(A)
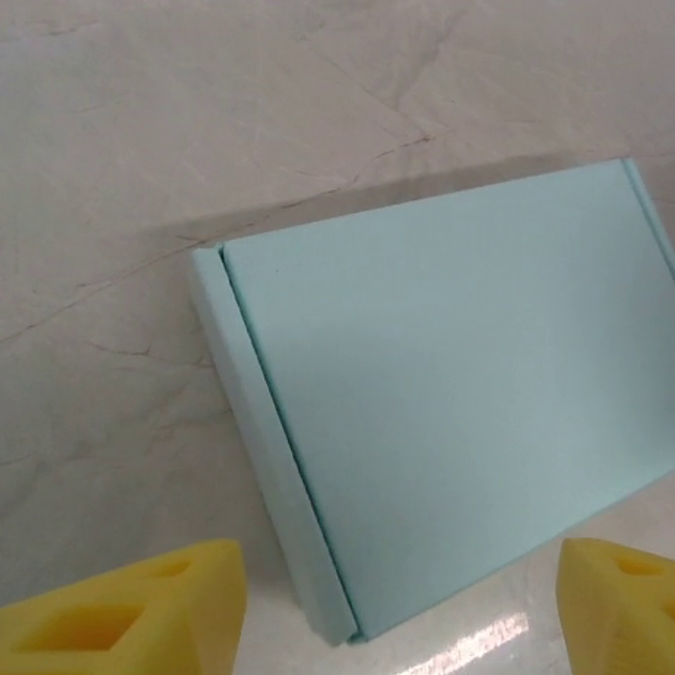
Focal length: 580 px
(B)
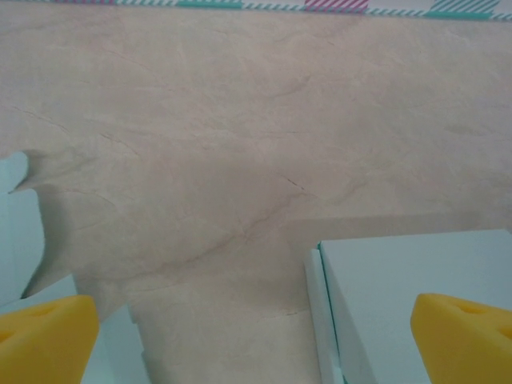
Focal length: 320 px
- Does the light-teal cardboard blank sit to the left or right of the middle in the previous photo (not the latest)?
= right
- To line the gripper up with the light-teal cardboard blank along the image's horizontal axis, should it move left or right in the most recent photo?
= left
